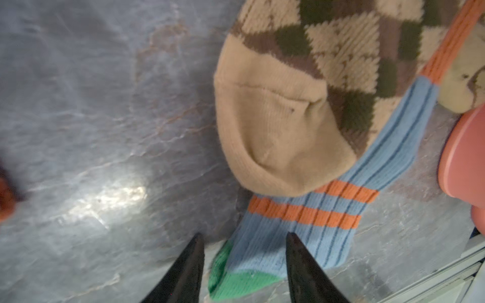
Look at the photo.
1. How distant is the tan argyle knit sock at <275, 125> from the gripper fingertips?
2.6 inches
